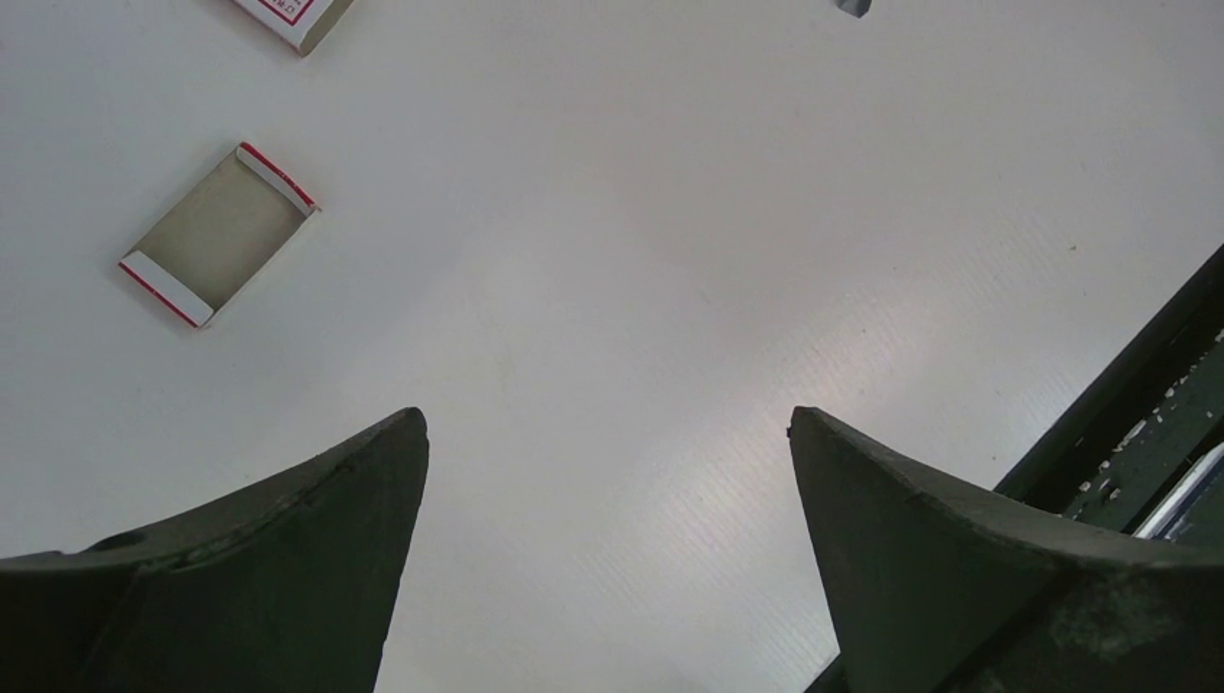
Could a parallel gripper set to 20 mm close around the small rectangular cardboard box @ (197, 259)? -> Nope.
